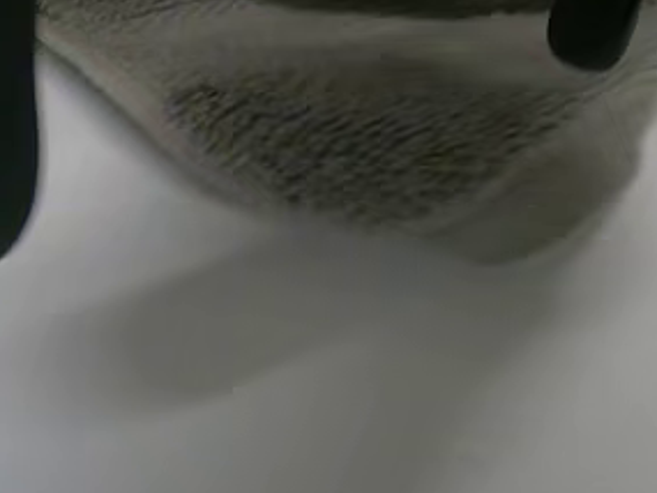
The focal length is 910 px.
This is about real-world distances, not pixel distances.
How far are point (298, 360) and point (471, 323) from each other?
0.041m

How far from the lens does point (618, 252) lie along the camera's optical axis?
22.4 cm

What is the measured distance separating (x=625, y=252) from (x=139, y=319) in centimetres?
12.1

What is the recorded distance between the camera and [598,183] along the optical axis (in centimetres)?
23.6

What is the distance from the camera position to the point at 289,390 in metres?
0.181

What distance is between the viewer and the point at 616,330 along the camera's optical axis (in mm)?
210

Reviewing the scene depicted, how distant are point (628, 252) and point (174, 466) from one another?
12.4cm

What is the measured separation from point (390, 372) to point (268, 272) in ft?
0.108

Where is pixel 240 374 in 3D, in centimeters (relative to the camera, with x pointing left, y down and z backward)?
(1.7, 2.5, -18.0)

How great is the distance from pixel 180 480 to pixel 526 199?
10.9 cm

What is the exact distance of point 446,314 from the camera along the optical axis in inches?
7.82

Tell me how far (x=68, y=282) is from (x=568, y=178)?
0.127 meters

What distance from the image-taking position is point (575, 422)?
0.193 meters

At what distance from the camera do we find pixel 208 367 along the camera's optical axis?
18.0 cm

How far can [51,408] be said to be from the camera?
17.0cm

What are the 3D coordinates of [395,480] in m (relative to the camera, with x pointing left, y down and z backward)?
(-0.013, 0.045, -0.177)

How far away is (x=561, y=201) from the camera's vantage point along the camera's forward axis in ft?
0.748

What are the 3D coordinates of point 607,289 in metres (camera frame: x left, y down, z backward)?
(-0.067, 0.010, -0.217)
